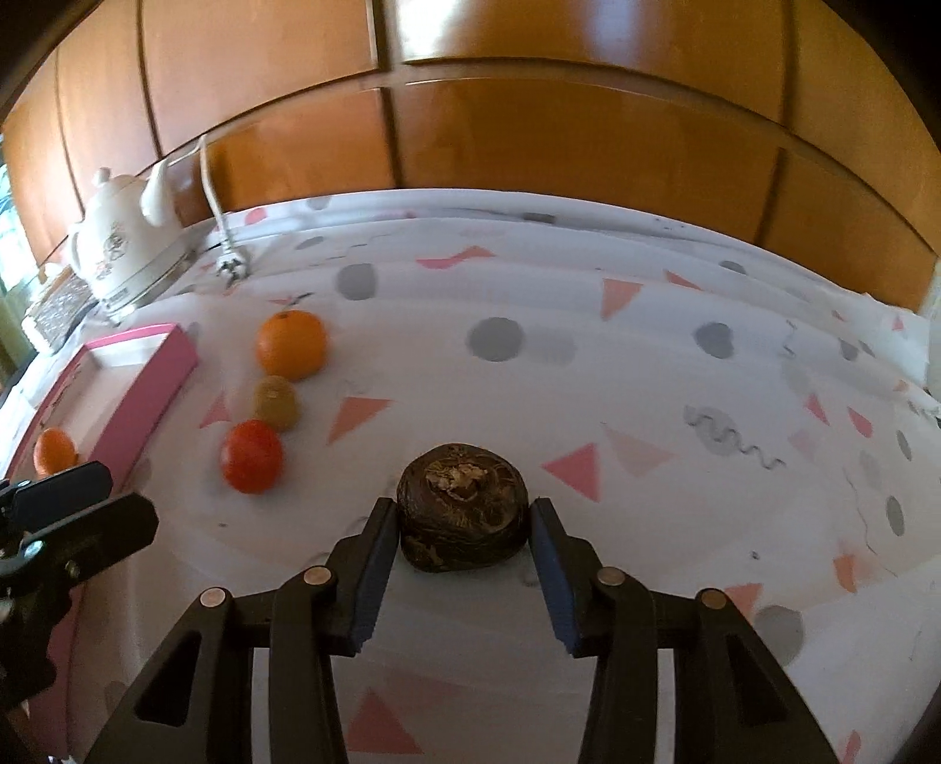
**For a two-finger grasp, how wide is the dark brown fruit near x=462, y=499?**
4.1 centimetres

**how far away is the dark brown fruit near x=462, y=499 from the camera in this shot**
10.7 centimetres

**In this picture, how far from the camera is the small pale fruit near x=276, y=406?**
14.5 centimetres

